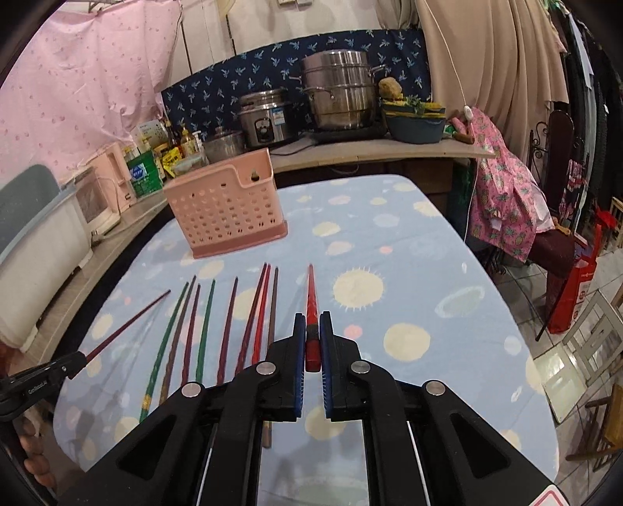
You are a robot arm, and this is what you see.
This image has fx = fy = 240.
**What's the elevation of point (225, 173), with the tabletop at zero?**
Measured up from the tabletop, point (225, 173) is at 0.134 metres.

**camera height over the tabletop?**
The lens's height over the tabletop is 0.211 metres.

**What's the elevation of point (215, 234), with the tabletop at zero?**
Relative to the tabletop, the height of point (215, 234) is 0.037 metres.

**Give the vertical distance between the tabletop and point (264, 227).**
Measured up from the tabletop, point (264, 227) is at 0.026 metres.

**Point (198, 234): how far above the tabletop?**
Measured up from the tabletop, point (198, 234) is at 0.044 metres.

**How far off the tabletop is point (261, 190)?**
Relative to the tabletop, the height of point (261, 190) is 0.088 metres.

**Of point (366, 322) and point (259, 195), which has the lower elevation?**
The one that's lower is point (366, 322).

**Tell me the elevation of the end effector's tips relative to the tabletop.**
To bring its tips level with the tabletop, the hand must descend 0.104 metres.

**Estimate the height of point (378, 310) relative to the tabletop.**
Point (378, 310) is 0.000 metres above the tabletop.

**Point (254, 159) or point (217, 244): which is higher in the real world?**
The one that's higher is point (254, 159).

